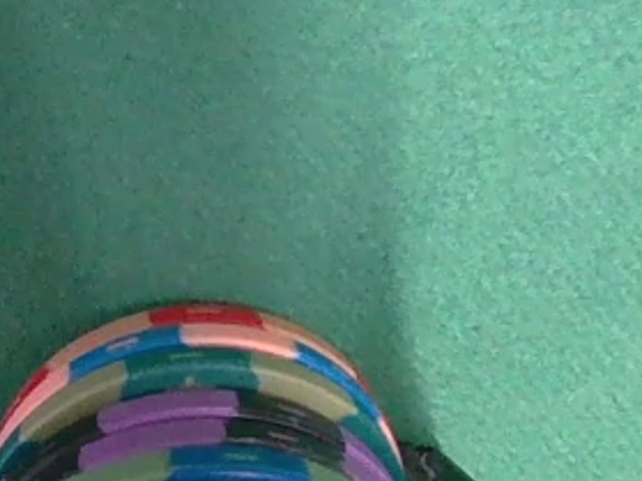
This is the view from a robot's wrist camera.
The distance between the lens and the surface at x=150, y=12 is 6.7 cm.
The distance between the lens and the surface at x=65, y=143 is 7.2 cm.
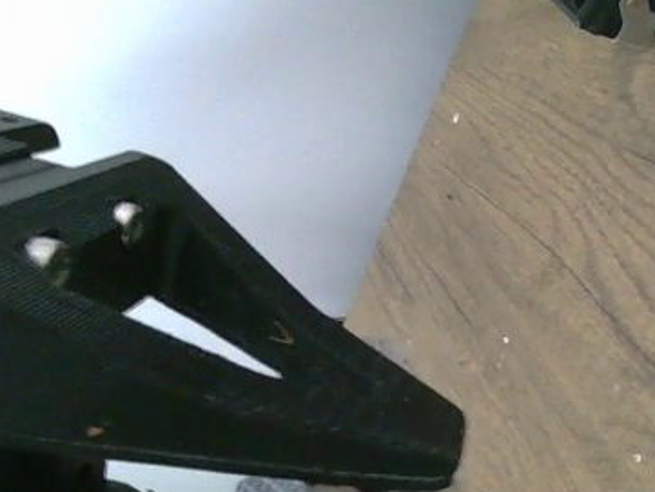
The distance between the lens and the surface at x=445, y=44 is 58.5 cm.
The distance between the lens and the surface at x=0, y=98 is 56.6 cm.
